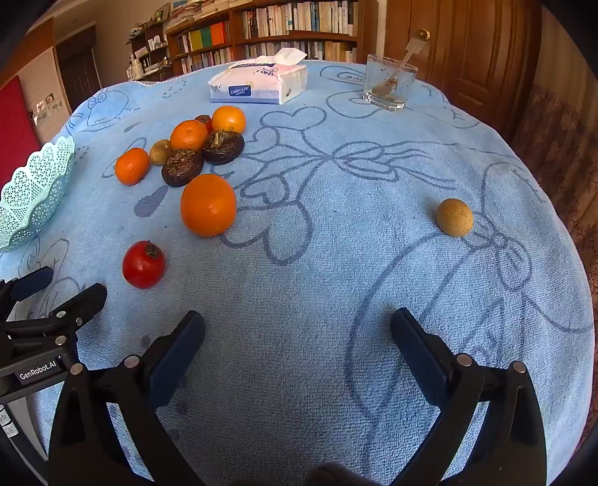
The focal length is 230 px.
In this image, the depth of the surface at 409,270 is roughly 0.122 m.
The range from the camera to the surface at 352,286 is 0.119 m.
Straight-line distance, the surface at 212,269 to the surface at 352,286: 0.080 m.
The depth of the surface at 242,323 is 0.109 m.
The surface at 164,311 and the surface at 461,260 sit about 0.186 m from each other.
Between the surface at 350,350 and the surface at 212,269, the one that lies farther from the camera is the surface at 212,269.
The surface at 461,260 lies at roughly 0.123 m from the camera.
